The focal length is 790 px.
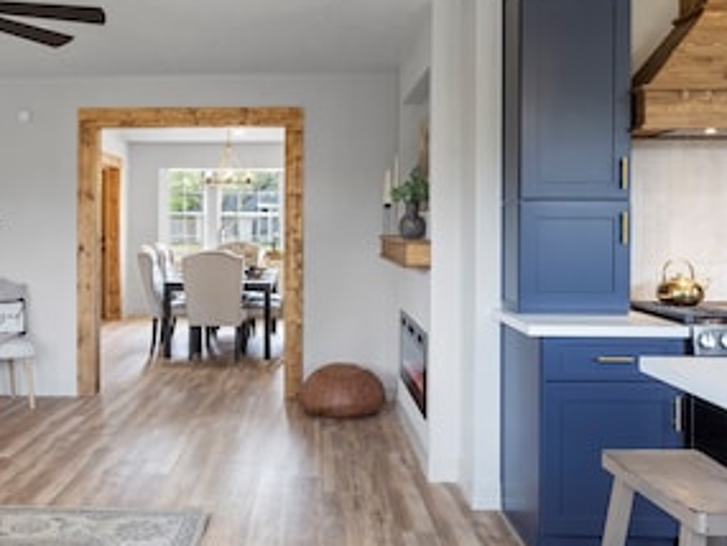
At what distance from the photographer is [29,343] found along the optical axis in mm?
5519

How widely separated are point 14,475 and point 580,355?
2.78m

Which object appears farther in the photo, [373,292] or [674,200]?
[373,292]

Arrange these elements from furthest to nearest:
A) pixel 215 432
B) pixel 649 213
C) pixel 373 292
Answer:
pixel 373 292 → pixel 215 432 → pixel 649 213

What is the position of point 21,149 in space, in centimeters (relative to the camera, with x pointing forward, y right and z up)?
(571, -258, 93)

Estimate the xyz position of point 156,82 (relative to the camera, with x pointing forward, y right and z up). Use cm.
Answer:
(573, -155, 141)

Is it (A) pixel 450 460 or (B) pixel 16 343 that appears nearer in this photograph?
(A) pixel 450 460

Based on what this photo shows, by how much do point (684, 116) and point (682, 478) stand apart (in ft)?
6.14

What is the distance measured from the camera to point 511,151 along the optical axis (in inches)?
137

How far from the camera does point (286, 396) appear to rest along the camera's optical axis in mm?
5748

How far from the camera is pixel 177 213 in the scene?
1073 cm

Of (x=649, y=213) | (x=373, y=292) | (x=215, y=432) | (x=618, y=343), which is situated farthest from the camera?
(x=373, y=292)

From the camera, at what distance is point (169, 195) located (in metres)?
10.7

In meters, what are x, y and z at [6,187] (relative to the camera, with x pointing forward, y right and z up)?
(5.72, -2.70, 0.64)

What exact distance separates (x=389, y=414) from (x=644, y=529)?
2509 millimetres

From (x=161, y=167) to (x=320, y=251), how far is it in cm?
547

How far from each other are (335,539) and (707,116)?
2.23m

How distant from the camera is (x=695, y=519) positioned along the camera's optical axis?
5.26ft

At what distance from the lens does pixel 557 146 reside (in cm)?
334

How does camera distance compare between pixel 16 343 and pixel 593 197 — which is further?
pixel 16 343

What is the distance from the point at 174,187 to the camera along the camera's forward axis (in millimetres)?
10696

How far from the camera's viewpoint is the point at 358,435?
4.91 meters

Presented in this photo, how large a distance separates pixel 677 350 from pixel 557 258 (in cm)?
58
